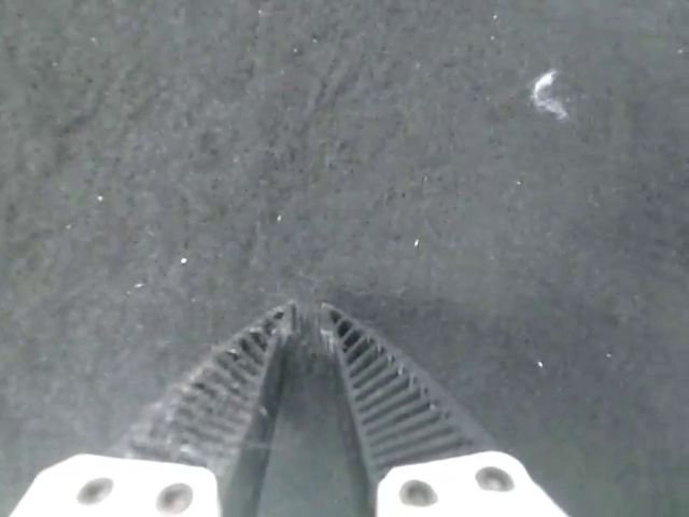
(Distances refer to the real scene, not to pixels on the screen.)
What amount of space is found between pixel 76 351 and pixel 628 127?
0.17 metres

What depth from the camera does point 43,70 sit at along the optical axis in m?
0.14

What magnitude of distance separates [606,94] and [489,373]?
0.09 m

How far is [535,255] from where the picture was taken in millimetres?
139

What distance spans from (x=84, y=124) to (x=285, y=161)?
0.06 metres

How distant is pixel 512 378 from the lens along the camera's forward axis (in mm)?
137

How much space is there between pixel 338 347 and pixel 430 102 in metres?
0.07

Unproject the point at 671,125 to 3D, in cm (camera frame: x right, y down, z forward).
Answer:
(9.6, -3.7, 14.2)

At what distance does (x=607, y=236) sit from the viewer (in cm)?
14.0

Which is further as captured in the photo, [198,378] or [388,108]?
[388,108]

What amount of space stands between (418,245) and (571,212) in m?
0.04

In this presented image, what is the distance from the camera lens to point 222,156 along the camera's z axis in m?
0.14

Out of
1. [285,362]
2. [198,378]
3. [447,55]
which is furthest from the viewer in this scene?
[447,55]

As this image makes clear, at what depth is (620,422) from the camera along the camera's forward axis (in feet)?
0.45

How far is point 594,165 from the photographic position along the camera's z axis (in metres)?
0.14

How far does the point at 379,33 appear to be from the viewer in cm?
14.2

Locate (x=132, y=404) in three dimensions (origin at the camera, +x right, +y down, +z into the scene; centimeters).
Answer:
(-5.6, 4.2, 13.5)

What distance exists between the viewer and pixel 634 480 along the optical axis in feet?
0.45

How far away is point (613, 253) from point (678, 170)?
31 millimetres

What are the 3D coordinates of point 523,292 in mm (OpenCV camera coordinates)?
(52, 11, 139)

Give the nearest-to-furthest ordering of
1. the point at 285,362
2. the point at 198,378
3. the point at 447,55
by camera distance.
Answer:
the point at 198,378 < the point at 285,362 < the point at 447,55

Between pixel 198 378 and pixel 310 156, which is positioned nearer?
pixel 198 378

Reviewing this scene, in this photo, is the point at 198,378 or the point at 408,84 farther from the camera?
the point at 408,84
